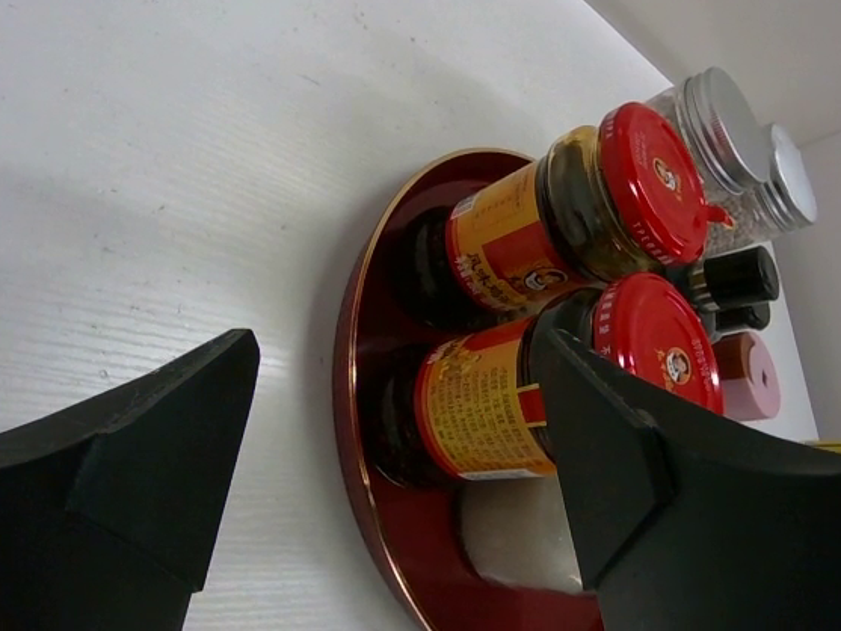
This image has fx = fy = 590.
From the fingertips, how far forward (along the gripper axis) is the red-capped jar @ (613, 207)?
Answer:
~6.9 centimetres
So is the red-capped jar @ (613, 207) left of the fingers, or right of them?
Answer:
Right
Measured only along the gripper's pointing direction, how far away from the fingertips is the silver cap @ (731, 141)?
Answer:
~11.9 centimetres
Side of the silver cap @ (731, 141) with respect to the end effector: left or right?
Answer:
Right
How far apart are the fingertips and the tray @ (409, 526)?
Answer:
~14.9 centimetres
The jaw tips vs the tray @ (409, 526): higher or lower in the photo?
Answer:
Higher
